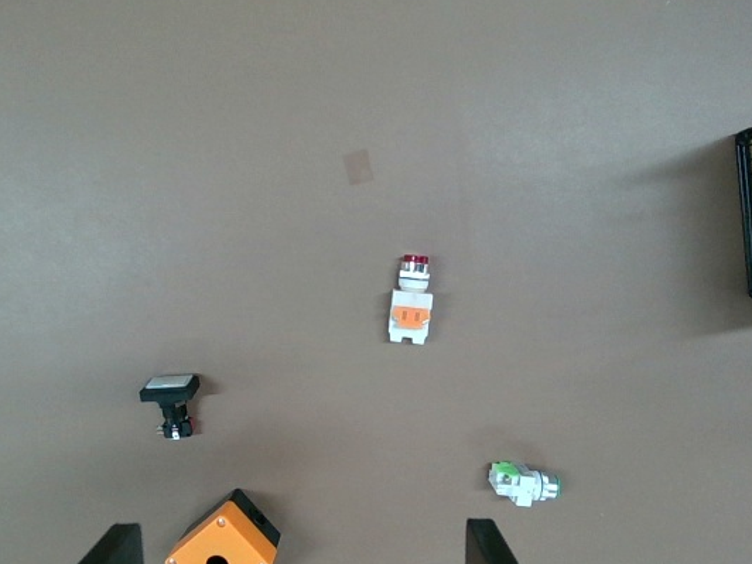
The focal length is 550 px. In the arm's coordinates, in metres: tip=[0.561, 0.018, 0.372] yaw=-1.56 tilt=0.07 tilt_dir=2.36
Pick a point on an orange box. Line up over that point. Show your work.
Orange box: at (226, 553)
Where the gripper would land: (352, 336)
Offset right in the picture ≈ -0.117 m
Offset up in the picture ≈ -0.192 m
Picture right, in the arm's axes = (cos(yaw), sin(yaw)) = (cos(-1.56), sin(-1.56)) = (0.011, -1.000)
Picture up, in the arm's axes = (-sin(yaw), cos(yaw)) = (1.000, 0.011)
Move = offset right * picture right + offset up * picture up = -0.117 * (0.011, -1.000) + (-0.192) * (1.000, 0.011) = (-0.193, 0.115) m
Goal = tip + move = (0.561, 0.018) + (-0.193, 0.115) = (0.368, 0.133) m
Length of the move = sqrt((-0.193)^2 + 0.115^2) = 0.225 m
Lined up before moving (within 0.02 m)? 0.225 >= 0.02, so no
